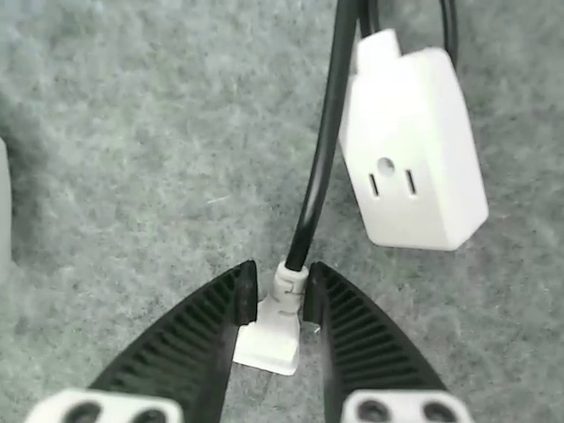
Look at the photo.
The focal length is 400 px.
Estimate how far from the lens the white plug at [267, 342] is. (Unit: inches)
5.1 in.
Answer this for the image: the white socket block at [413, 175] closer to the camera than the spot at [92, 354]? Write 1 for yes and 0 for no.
1
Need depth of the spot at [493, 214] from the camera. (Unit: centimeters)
13.5 cm.
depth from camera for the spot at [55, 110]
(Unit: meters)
0.125 m.
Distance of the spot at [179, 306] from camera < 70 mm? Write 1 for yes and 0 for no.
0
